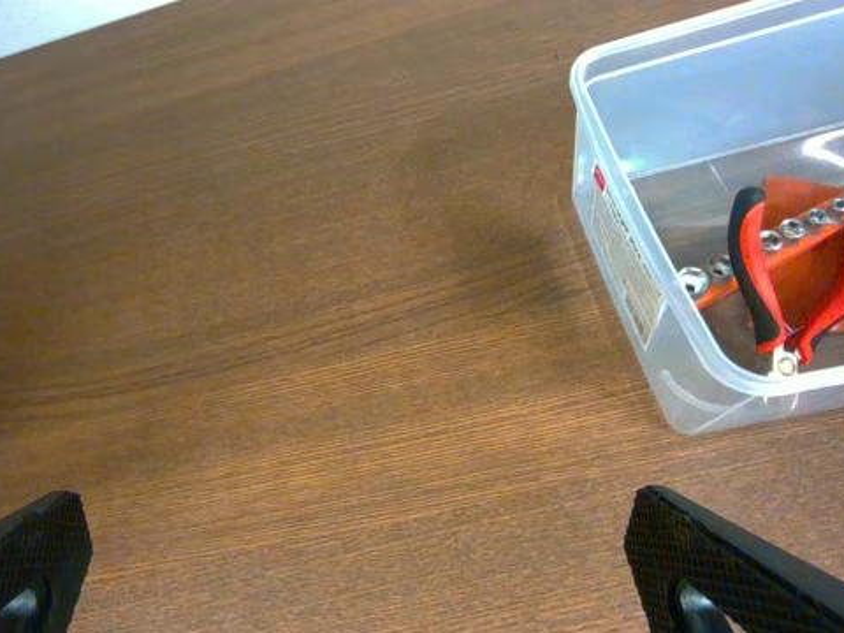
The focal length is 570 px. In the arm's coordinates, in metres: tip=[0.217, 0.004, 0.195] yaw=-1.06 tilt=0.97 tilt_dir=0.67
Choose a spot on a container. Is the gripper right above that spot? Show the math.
Container: pixel (765, 88)
Going straight down, the gripper lands at: (450, 589)
Gap right in the picture ≈ 0.192 m
Gap up in the picture ≈ 0.246 m
Picture right, in the arm's axes = (cos(yaw), sin(yaw)) = (cos(-1.06), sin(-1.06)) = (0.489, -0.872)
Picture up, in the arm's axes = (-sin(yaw), cos(yaw)) = (0.872, 0.489)
Move = gap right × picture right + gap up × picture up = 0.192 × (0.489, -0.872) + 0.246 × (0.872, 0.489) = (0.308, -0.047) m
New position = tip + move = (0.217, 0.004) + (0.308, -0.047) = (0.525, -0.043) m
Length of the move = √(0.308² + (-0.047)²) = 0.312 m
Lined up (within 0.02 m)? 0.312 ≥ 0.02, so no
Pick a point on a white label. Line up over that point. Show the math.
White label: pixel (625, 245)
Going straight down, the gripper lands at: (450, 589)
Gap right in the picture ≈ 0.093 m
Gap up in the picture ≈ 0.140 m
Picture right, in the arm's axes = (cos(yaw), sin(yaw)) = (cos(-1.06), sin(-1.06)) = (0.489, -0.872)
Picture up, in the arm's axes = (-sin(yaw), cos(yaw)) = (0.872, 0.489)
Move = gap right × picture right + gap up × picture up = 0.093 × (0.489, -0.872) + 0.140 × (0.872, 0.489) = (0.168, -0.013) m
New position = tip + move = (0.217, 0.004) + (0.168, -0.013) = (0.385, -0.009) m
Length of the move = √(0.168² + (-0.013)²) = 0.169 m
Already lined up (within 0.02 m)? 0.169 ≥ 0.02, so no
